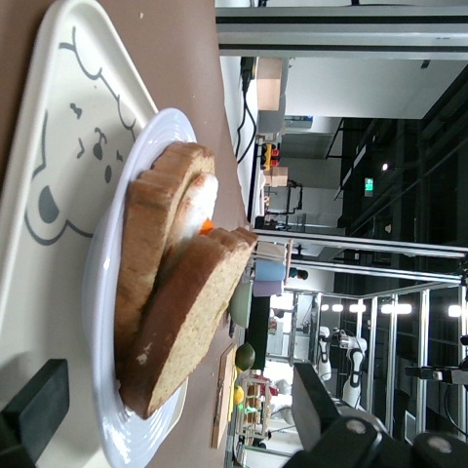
What's the approach-axis offset to the plain brown bread slice at column 189, row 302 from the fingertips? Answer in inches. Answer in JSON.
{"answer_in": 0.8}
what's the forward distance to the plate at column 131, row 439 from the fingertips along the approach axis
Answer in inches. Answer in JSON.
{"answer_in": 1.4}
Is the arm lined up on the plain brown bread slice at column 189, row 302, give or take 0.74 inches? Answer in JSON.
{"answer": false}
Relative to the gripper's current aim, how far over and up or down is the plate at column 131, row 439? Answer in inches. Answer in JSON. Positive means right and down.
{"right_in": -1.2, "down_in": 2.0}
